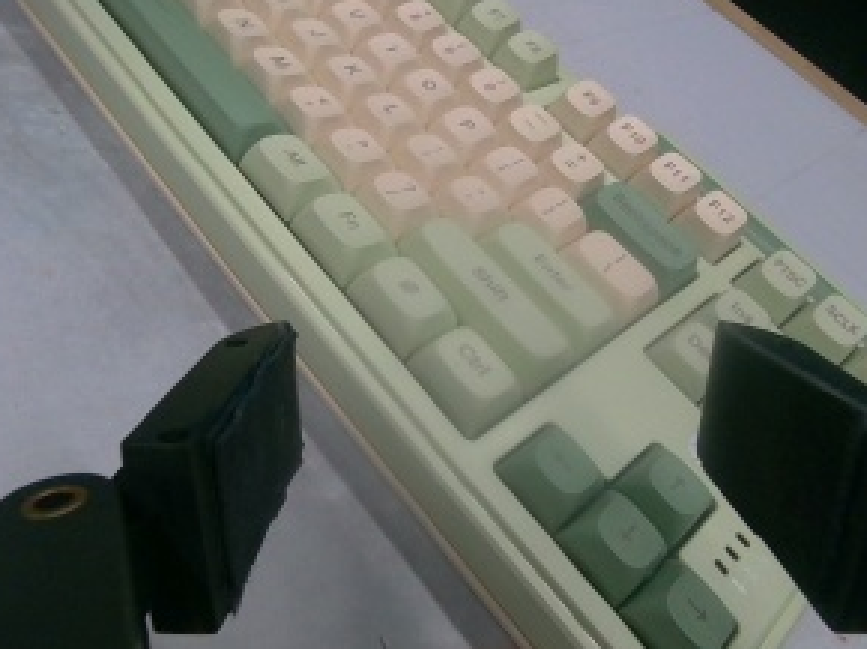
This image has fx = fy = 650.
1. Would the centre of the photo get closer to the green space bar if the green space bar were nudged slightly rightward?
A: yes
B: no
A
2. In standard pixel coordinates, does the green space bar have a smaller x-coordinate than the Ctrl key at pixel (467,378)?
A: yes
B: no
A
